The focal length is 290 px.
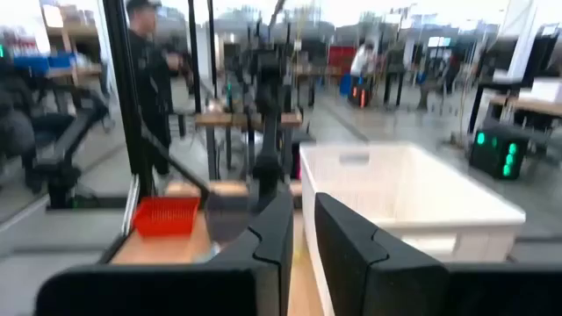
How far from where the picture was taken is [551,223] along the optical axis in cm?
221.6

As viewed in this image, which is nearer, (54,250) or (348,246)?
(348,246)

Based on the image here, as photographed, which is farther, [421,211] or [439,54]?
[439,54]

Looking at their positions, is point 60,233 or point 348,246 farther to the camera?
point 60,233

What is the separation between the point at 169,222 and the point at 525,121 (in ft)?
12.795

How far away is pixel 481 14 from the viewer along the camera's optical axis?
14.760 ft

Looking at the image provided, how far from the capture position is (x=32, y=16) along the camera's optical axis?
12.900 feet

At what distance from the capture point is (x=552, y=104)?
2548mm

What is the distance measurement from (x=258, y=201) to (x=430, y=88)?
5291 mm

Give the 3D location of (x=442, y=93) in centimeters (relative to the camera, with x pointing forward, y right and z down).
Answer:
(502.2, 287.4, -113.5)

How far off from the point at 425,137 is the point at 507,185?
54.23 inches

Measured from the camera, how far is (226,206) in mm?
774

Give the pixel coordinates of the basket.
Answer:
(165, 215)

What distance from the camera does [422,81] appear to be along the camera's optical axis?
517.1 cm

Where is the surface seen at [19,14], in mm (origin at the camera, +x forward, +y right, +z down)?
(3819, -3504, -1926)

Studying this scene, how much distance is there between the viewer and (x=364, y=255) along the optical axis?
0.061 m

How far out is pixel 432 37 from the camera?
4.908 metres

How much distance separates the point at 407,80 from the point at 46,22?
5884 millimetres
